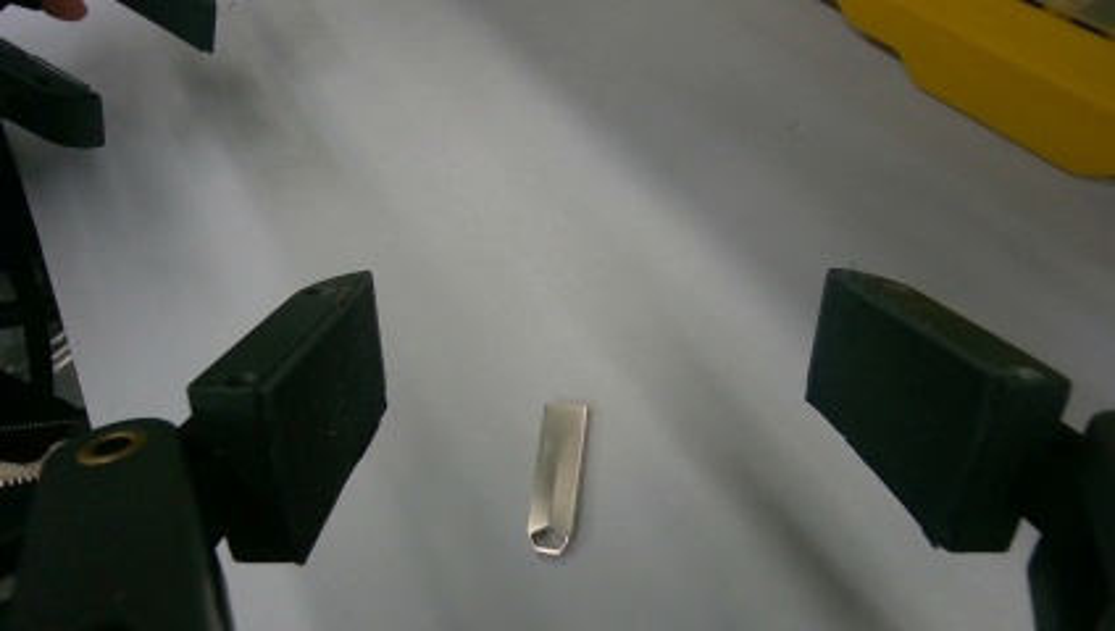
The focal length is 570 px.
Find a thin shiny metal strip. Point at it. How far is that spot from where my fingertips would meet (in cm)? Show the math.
Where the fingertips would meet: pixel (601, 359), depth ≈ 11.2 cm
Thin shiny metal strip: pixel (550, 521), depth ≈ 14.6 cm
Ahead = object depth − fingertip depth = 14.6 − 11.2 = 3.4 cm
Right of the fingertips ≈ -1.0 cm
Down from the fingertips ≈ 4.4 cm
Straight-line distance = √(ahead² + right² + down²) = √(3.4² + (-1.0)² + 4.4²) = 5.6 cm
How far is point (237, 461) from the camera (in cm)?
6.9
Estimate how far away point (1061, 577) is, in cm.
6.4
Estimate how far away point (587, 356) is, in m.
0.16
